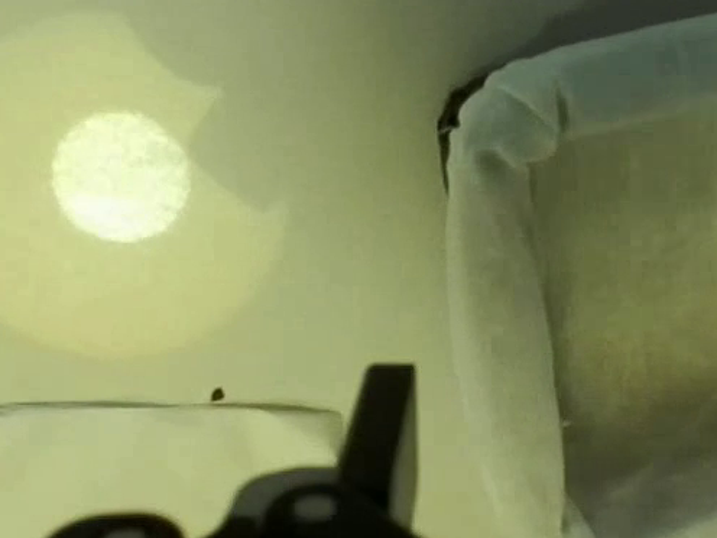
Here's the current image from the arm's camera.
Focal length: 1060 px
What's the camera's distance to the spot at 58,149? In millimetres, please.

325 mm

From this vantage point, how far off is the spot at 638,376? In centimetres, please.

35.2 cm

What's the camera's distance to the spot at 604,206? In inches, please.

13.1 in

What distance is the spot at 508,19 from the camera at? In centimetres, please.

32.4 cm

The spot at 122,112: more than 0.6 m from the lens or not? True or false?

false

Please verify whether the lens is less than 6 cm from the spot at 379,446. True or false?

false

